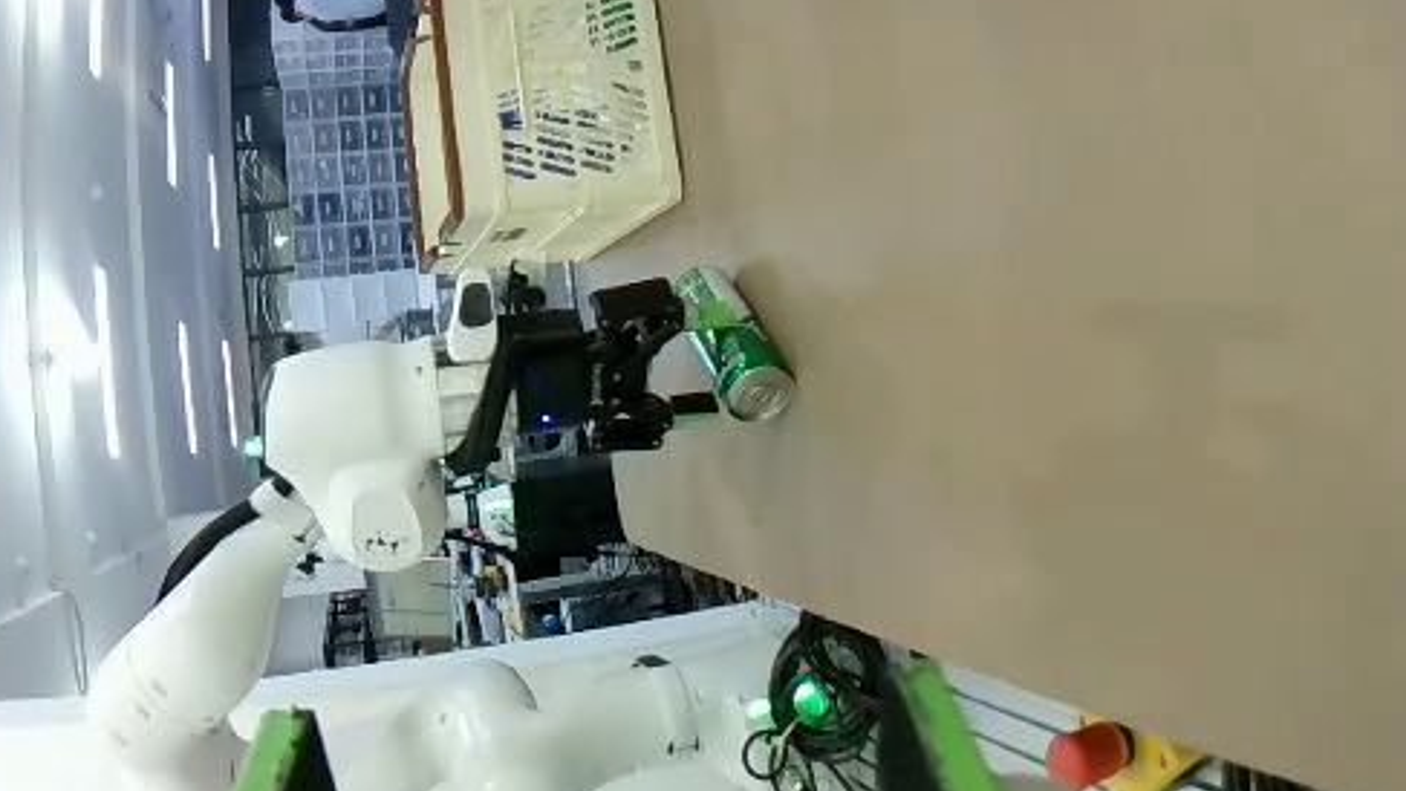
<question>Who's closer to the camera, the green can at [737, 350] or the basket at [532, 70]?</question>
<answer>green can</answer>
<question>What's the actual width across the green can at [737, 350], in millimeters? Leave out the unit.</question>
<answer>50</answer>
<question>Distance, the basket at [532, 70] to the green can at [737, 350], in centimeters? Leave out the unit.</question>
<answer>32.6</answer>
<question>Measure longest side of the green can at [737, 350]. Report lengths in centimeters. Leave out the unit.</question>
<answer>12.4</answer>
